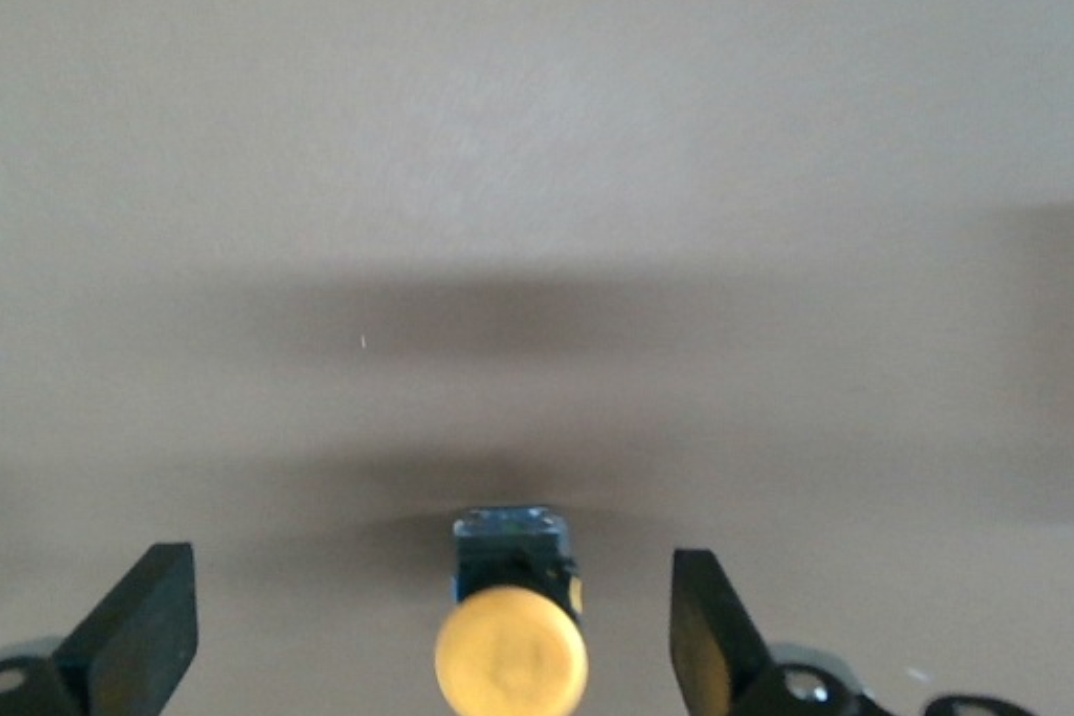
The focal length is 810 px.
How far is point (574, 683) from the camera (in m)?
0.208
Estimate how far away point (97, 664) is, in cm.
11.3
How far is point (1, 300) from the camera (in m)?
0.284
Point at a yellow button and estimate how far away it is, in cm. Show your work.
Location: (511, 658)
Opposite edges: (436, 661), (587, 661)
Size in pixels = 587 - 436 = 151 px
Actual size ~ 3.9 cm
Distance from the camera = focal length * actual size / size in pixels = 810 * 3.9 / 151 = 20.9 cm
